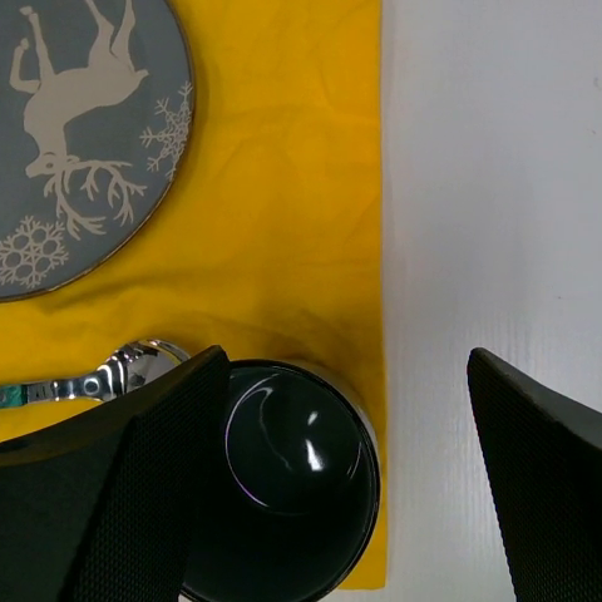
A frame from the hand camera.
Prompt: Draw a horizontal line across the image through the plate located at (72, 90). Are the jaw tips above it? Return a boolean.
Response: False

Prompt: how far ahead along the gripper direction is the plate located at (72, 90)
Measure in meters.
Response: 0.180 m

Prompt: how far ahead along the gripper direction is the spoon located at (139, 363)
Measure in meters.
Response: 0.052 m

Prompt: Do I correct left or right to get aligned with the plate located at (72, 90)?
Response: Left

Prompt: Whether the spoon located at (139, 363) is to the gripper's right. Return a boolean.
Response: False

